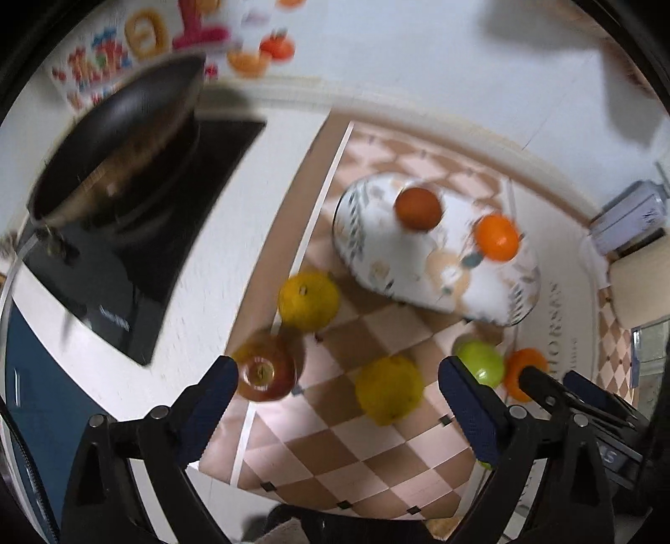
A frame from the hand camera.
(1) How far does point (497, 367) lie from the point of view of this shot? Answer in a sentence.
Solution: Seen from the camera, point (497, 367) lies at a depth of 21.4 centimetres.
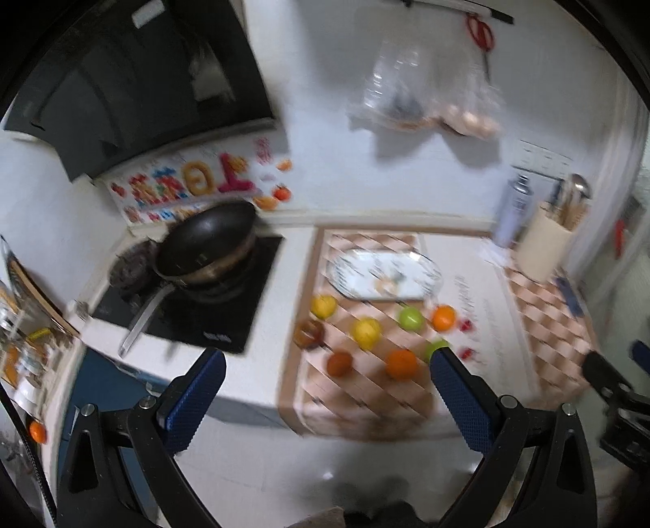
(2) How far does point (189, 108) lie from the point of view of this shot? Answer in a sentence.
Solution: Seen from the camera, point (189, 108) lies at a depth of 34.3 centimetres.
